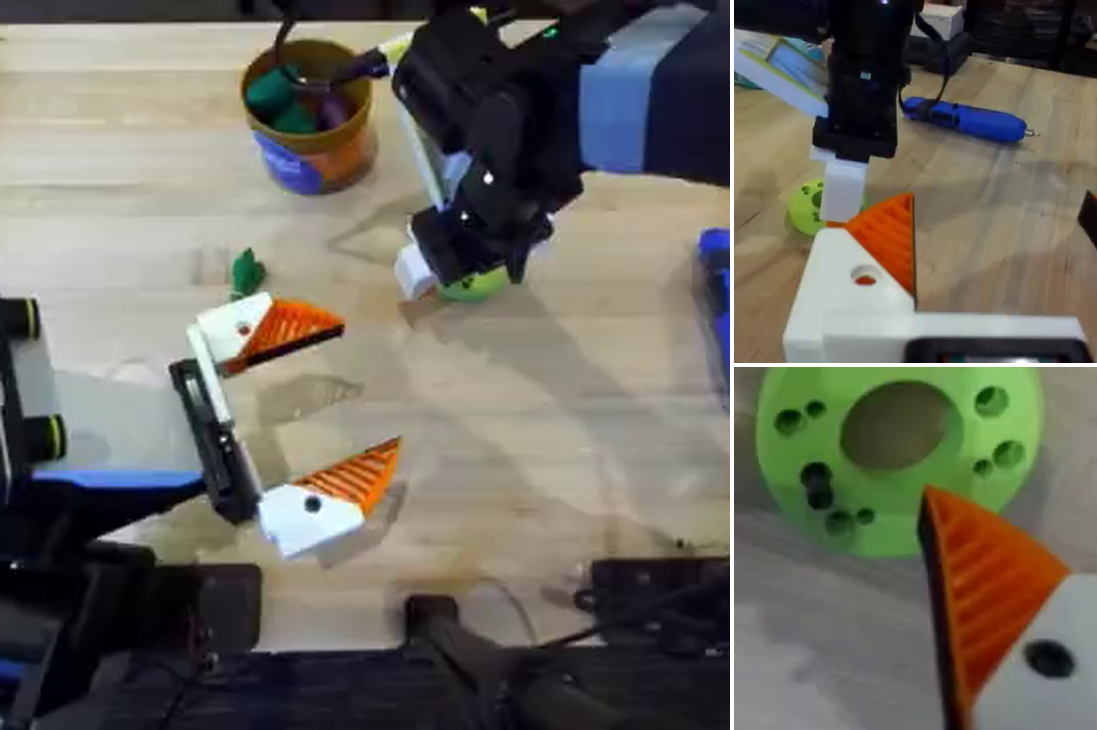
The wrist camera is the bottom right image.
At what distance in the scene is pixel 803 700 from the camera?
27.7 centimetres

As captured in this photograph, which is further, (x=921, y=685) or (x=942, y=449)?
(x=921, y=685)

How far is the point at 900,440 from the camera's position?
22.0 cm

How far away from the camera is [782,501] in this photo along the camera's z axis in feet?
0.671

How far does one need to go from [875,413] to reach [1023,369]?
0.160ft

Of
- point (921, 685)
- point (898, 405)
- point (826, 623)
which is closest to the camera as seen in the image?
point (898, 405)

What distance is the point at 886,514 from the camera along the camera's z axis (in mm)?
215

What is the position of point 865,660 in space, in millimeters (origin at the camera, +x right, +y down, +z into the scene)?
(-21, 46, 272)

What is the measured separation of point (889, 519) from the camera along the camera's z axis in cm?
21.5

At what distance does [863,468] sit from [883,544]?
27 mm

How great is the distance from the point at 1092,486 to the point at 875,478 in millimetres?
85

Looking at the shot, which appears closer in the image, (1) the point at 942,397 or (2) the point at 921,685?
(1) the point at 942,397

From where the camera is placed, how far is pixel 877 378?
0.622 feet

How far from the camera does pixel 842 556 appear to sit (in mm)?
244

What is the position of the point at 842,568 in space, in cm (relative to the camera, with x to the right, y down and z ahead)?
(-2.8, 0.8, 24.6)

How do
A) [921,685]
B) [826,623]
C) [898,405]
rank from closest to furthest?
[898,405] → [826,623] → [921,685]

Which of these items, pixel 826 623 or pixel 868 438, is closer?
pixel 868 438

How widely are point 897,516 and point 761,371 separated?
0.065 meters

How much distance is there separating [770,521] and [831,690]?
0.087 m

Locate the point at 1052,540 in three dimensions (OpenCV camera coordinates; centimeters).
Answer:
(5.1, -0.4, 26.0)

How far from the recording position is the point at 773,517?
0.228 meters

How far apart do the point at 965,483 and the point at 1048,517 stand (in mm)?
52

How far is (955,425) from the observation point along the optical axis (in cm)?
21.2
